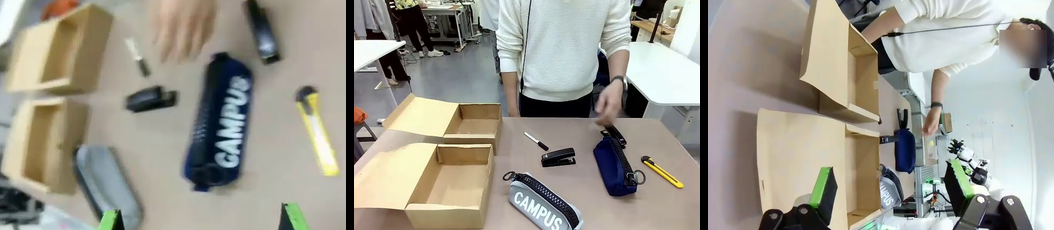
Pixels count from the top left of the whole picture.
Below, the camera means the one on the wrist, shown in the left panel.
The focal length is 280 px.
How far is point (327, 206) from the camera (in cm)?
37.3
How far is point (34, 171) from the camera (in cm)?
77.2
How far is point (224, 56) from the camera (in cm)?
43.1
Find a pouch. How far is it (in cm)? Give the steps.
Position in the image: (219, 127)
Opposite edges: (207, 190), (236, 59)
Apparent span = √((236 - 207)² + (190 - 59)²) = 134 px
Real span ≈ 21.5 cm
Depth = focal length · real span / apparent span = 280 · 21.5 / 134 = 44.9 cm
